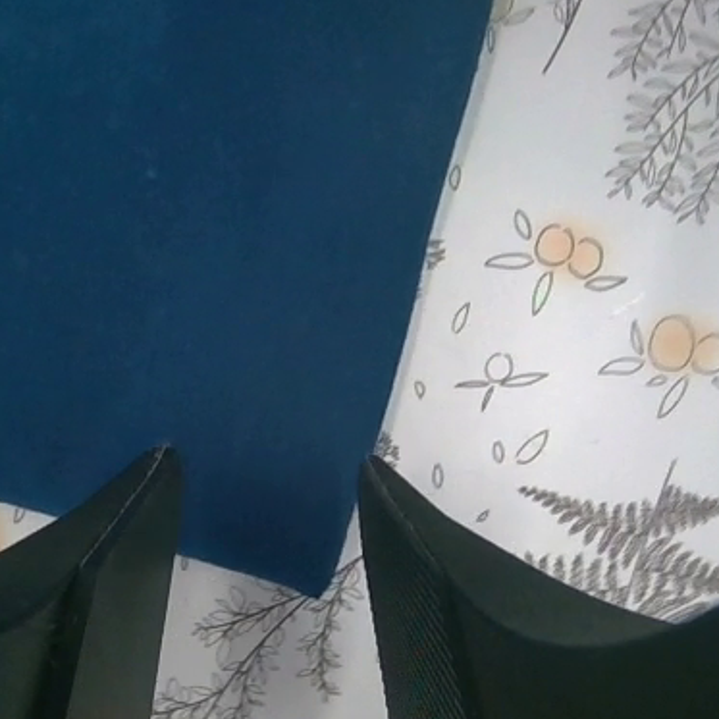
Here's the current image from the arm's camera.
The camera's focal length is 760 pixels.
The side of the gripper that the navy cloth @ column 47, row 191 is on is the left.
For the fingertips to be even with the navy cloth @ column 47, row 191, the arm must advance 5.7 centimeters.
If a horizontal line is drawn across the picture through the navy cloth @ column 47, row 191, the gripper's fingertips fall below it.
